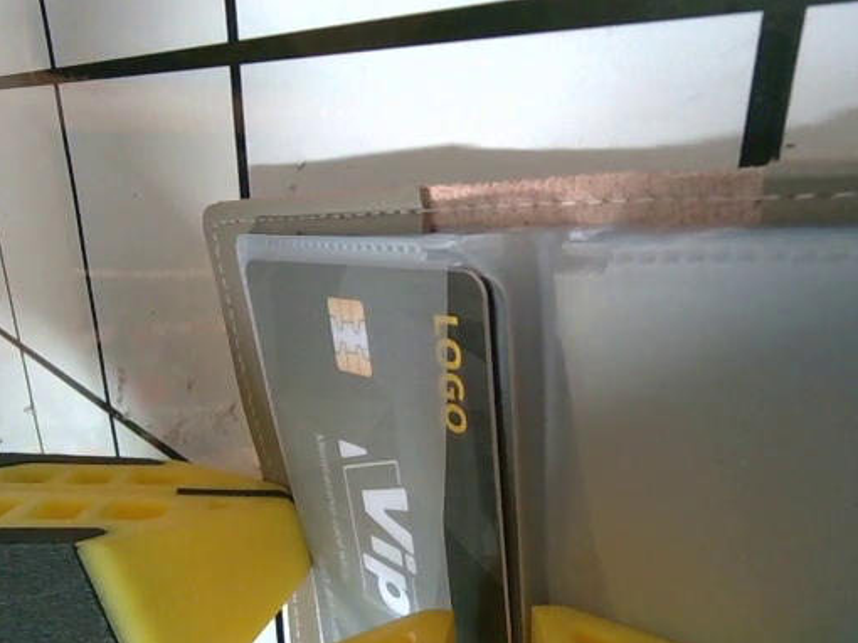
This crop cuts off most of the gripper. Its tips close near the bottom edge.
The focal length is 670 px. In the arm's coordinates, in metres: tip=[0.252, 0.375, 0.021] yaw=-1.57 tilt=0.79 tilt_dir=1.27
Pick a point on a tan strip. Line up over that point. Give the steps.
Tan strip: at (591, 199)
Going straight down, the gripper lands at: (495, 641)
Error right in the picture: about 0.010 m
Error up in the picture: about 0.059 m
Picture right, in the arm's axes = (cos(yaw), sin(yaw)) = (cos(-1.57), sin(-1.57)) = (0.001, -1.000)
Picture up, in the arm's axes = (-sin(yaw), cos(yaw)) = (1.000, 0.001)
Move = error right * picture right + error up * picture up = 0.010 * (0.001, -1.000) + 0.059 * (1.000, 0.001) = (0.059, -0.010) m
Goal = tip + move = (0.252, 0.375) + (0.059, -0.010) = (0.311, 0.365) m
Length of the move = sqrt(0.059^2 + (-0.010)^2) = 0.060 m
Lined up before the move (within 0.02 m)? 0.060 >= 0.02, so no
